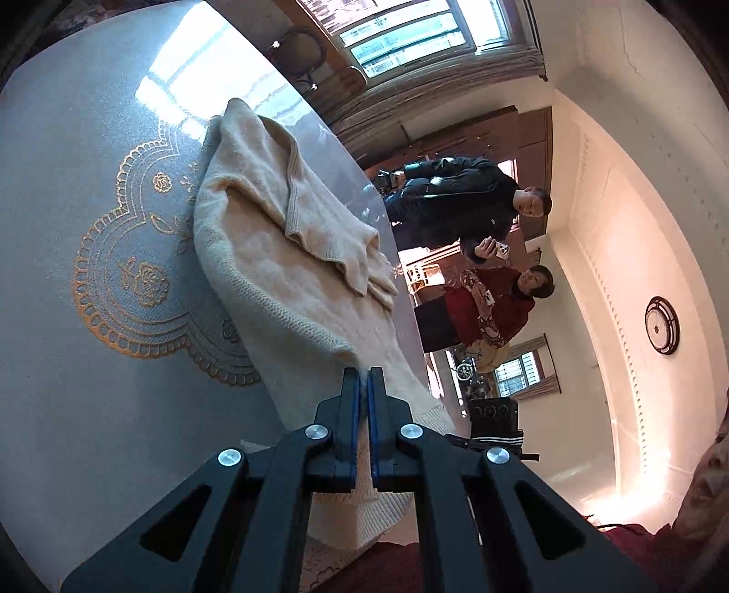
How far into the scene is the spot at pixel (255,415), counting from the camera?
Close to 19.4 centimetres.
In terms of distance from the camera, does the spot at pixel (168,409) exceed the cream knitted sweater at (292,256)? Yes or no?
No
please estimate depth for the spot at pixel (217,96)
25.4 centimetres from the camera.
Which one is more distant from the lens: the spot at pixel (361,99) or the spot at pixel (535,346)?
The spot at pixel (535,346) sits farther back.
